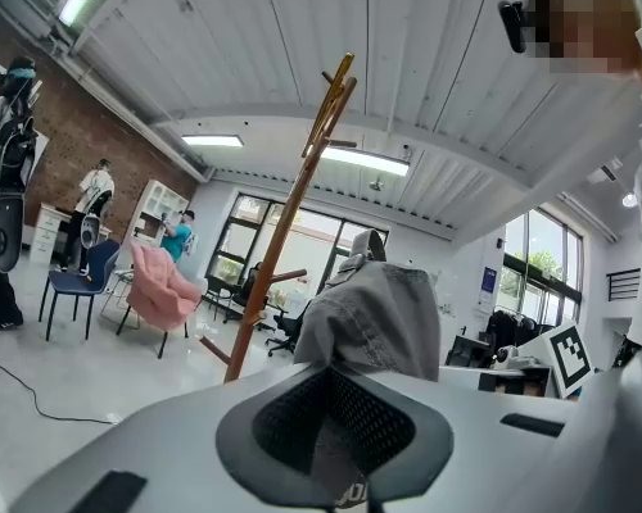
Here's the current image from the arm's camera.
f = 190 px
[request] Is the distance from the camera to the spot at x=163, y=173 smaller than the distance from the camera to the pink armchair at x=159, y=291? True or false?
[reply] false
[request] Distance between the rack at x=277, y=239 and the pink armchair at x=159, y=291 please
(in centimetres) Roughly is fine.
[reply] 154
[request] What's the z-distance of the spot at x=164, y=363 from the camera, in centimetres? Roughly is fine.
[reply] 123
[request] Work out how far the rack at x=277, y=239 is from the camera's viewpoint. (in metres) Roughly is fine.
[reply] 0.43
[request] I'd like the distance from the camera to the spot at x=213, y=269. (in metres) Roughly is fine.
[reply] 4.11
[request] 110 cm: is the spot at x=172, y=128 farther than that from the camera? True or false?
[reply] true
